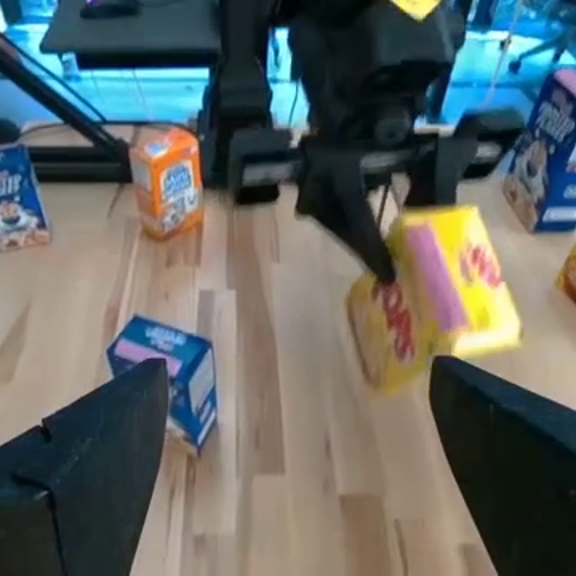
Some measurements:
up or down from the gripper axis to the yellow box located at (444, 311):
down
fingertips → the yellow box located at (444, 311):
14.9 cm
